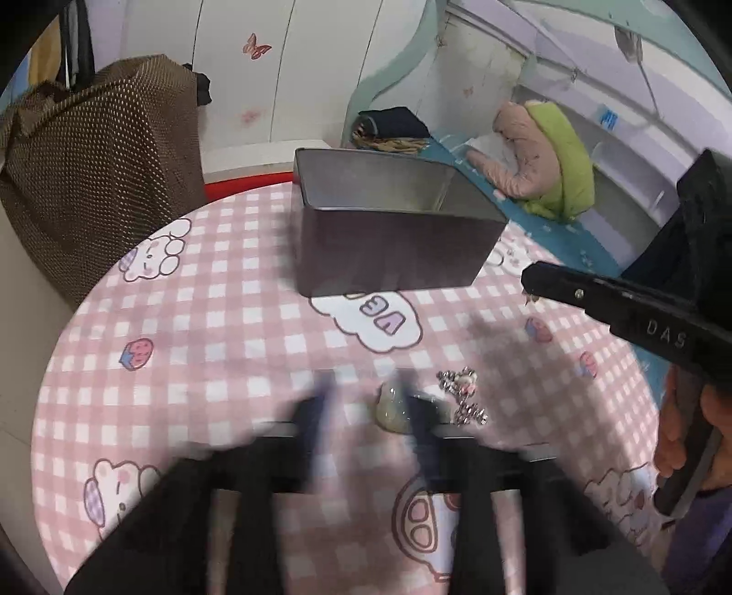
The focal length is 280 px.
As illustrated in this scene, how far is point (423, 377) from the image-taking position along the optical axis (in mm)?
166

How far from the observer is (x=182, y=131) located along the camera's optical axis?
563 mm

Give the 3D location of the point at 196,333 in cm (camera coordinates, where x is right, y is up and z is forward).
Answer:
(-10.5, -1.7, 15.2)

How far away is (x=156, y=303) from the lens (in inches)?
6.16

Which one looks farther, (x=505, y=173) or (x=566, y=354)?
(x=505, y=173)

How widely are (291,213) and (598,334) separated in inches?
13.53

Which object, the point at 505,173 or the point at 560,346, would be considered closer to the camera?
the point at 560,346

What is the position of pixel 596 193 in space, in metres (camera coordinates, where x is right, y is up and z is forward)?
(1.356, 0.665, 1.165)

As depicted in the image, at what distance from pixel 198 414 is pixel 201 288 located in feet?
0.296

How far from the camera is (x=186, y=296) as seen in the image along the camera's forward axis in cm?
16.7

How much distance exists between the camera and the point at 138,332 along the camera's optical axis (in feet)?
0.460

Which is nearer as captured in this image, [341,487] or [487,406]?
[341,487]

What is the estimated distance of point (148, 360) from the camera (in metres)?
0.131

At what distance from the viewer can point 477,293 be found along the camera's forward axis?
22.8 centimetres

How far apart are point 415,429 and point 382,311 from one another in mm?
117

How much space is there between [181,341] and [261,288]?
0.066 meters

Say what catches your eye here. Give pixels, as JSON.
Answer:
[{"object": "pale green bangle", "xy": [391, 408]}]

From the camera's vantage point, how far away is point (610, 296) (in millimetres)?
95
